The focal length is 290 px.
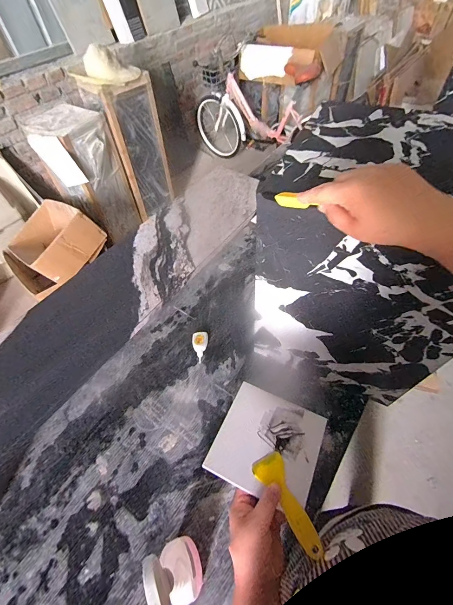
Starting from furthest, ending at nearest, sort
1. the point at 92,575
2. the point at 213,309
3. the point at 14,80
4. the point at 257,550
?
the point at 14,80 > the point at 213,309 > the point at 92,575 > the point at 257,550

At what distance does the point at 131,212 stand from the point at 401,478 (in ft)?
6.793

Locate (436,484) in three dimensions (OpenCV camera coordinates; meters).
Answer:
(0.868, 0.751, 1.188)

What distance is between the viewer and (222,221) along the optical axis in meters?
0.846

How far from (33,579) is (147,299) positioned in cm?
58.1

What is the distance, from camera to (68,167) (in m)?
1.536

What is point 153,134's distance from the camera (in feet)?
5.781

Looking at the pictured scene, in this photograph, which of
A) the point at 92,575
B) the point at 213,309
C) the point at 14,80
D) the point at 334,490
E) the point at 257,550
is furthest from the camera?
the point at 14,80

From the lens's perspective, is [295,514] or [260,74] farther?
[260,74]

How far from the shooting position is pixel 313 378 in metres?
0.739

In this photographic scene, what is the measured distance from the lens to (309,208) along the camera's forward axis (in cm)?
38.4

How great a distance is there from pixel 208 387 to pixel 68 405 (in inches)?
14.27

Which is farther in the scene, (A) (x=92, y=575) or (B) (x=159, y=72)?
(B) (x=159, y=72)

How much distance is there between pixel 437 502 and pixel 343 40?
2845 millimetres

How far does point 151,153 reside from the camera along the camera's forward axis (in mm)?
1819

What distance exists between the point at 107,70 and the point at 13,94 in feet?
1.997

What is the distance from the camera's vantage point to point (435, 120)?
1.577 ft

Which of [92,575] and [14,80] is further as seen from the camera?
[14,80]

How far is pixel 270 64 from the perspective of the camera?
2.071 metres

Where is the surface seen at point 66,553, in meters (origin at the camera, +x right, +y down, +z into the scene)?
(-0.315, 0.494, 0.568)

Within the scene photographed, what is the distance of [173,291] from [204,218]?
27.2cm

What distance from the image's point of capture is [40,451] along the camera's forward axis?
679 millimetres

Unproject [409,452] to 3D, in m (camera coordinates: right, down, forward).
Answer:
(0.786, 0.644, 1.239)
